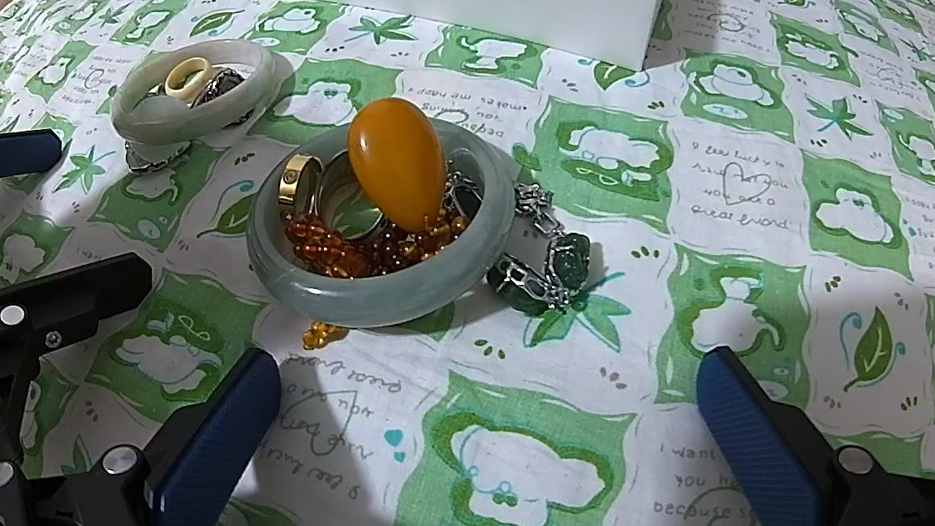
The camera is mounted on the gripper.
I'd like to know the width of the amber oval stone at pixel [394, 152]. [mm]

21mm

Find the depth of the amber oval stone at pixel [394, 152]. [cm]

11cm

